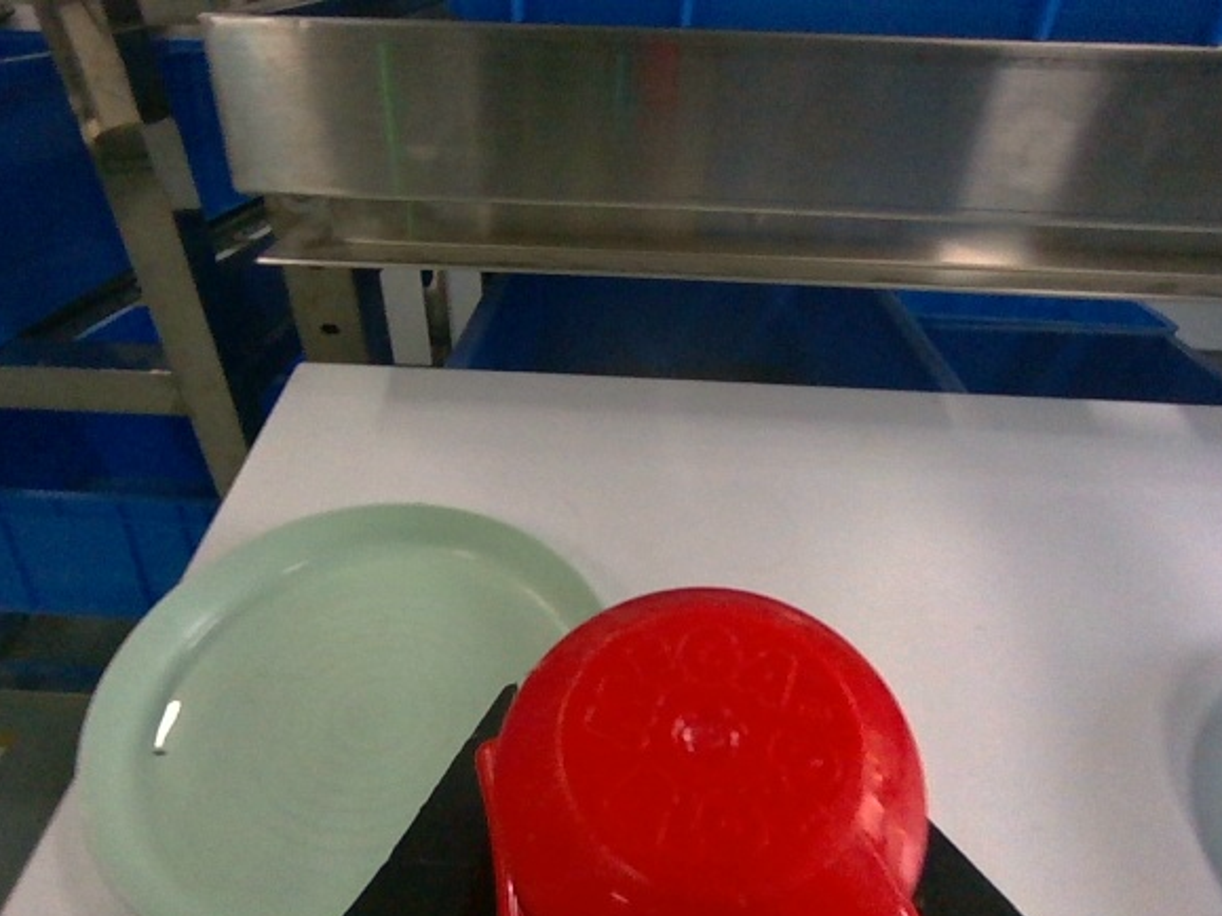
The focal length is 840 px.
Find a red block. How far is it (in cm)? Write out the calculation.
Position in the image: (708, 811)
Opposite edges: (484, 800), (925, 800)
Apparent size = 925 − 484 = 441 px
Actual size ≈ 3.2 cm
Distance from the camera = focal length × actual size / apparent size = 840 × 3.2 / 441 = 6.1 cm
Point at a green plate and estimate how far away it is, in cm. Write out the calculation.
Position in the image: (307, 699)
Opposite edges: (127, 905), (459, 508)
Apparent size = √((459 − 127)² + (905 − 508)²) = 518 px
Actual size ≈ 17.6 cm
Distance from the camera = focal length × actual size / apparent size = 840 × 17.6 / 518 = 28.5 cm
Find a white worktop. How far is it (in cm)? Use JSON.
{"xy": [845, 497], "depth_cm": 39.3}
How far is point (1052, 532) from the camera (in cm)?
37.9
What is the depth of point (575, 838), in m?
0.06
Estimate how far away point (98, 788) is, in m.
0.27
